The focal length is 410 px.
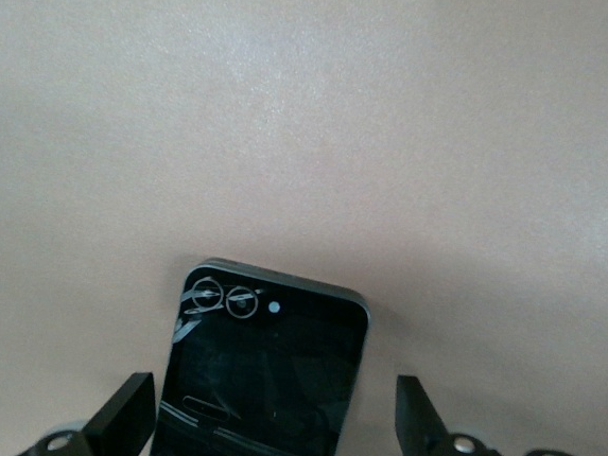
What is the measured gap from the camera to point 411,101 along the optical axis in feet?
0.52

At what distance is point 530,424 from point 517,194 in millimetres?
96

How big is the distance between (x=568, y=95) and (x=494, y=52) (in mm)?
33

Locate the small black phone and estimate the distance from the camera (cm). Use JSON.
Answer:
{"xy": [260, 376], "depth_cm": 15.5}

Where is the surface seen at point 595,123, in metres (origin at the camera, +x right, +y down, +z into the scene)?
(0.112, -0.040, 0.156)

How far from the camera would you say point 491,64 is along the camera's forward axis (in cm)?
15.6

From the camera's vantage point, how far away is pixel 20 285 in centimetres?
17.3

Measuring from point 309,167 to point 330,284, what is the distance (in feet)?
0.16

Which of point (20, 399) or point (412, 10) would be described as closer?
point (412, 10)

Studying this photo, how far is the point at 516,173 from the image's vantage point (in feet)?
0.52

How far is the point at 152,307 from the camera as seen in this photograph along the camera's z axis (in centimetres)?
17.1

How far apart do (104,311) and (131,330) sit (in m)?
0.01

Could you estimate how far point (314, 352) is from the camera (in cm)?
15.4

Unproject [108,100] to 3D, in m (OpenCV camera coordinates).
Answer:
(-0.078, -0.051, 0.164)

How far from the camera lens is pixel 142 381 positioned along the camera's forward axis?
0.14 meters

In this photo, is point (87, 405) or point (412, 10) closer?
point (412, 10)

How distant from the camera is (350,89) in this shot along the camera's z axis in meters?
0.16
